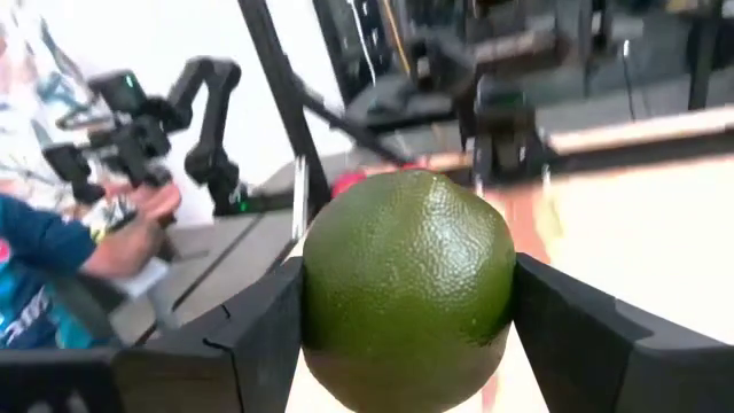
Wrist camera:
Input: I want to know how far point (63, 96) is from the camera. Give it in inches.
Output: Looks like 77.1 in.
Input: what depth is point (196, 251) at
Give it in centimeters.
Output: Close to 266.9 cm.
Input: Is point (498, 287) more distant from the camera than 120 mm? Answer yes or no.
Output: No.
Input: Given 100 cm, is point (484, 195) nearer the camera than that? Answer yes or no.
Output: Yes.
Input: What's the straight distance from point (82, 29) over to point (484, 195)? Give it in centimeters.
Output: Just about 252.7 cm.
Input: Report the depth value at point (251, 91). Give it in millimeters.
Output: That's 2962 mm.
